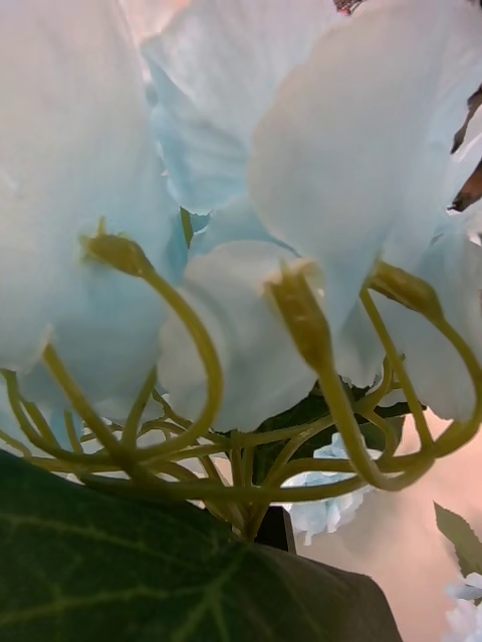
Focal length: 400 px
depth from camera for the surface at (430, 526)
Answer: Approx. 350 millimetres
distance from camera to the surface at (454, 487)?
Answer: Approx. 357 millimetres
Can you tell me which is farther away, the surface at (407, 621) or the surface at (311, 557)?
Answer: The surface at (311, 557)
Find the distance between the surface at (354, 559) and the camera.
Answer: Approx. 370 millimetres
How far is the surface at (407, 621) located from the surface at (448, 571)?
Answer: Approx. 53 millimetres
